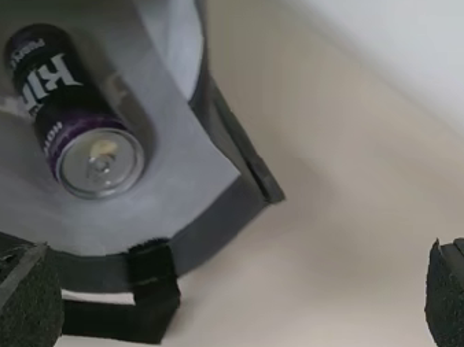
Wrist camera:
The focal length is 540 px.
[request] Quick one: is the can near (69, 115) under 12 cm wide? Format: JSON
[reply] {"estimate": true}
[request] In this picture, how far from the camera is the can near (69, 115) (cm)? Format: JSON
[reply] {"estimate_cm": 32}
